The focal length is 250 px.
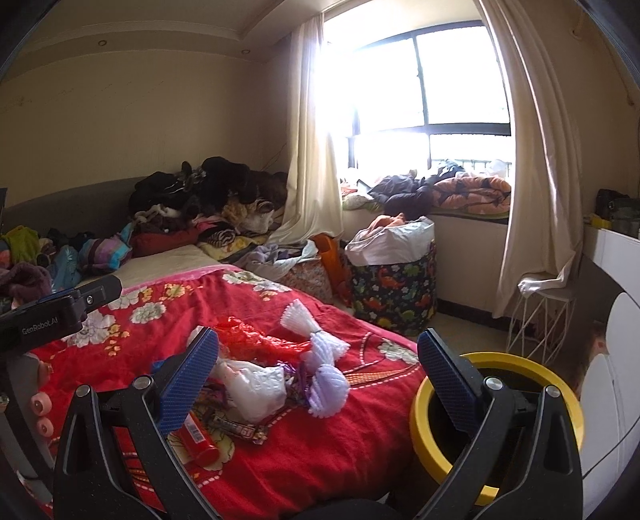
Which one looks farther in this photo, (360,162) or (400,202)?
(360,162)

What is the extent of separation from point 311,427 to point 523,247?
126.8 centimetres

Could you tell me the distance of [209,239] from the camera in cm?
169.8

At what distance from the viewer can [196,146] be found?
2.096m

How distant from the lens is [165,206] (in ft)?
5.039

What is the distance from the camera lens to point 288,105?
6.078 feet

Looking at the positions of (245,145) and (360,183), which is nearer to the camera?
(360,183)

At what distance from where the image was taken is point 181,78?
174.0 centimetres

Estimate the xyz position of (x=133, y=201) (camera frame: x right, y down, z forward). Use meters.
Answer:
(-1.439, -0.475, 1.471)

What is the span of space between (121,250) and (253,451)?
1392 millimetres

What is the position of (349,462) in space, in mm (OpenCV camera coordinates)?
(35, 224, 205)

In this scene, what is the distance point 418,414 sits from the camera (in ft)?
0.741

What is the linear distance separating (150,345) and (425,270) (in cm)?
122.7

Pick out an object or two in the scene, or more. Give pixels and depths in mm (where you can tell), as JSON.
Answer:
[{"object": "white wire stool", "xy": [540, 320]}, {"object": "yellow bin", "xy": [424, 428], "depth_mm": 203}, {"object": "white plastic bag", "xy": [256, 384], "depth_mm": 242}]

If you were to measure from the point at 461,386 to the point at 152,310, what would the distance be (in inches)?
26.32

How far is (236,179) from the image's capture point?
5.672 feet

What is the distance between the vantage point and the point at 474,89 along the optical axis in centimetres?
144.0

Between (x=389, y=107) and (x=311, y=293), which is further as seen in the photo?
(x=389, y=107)
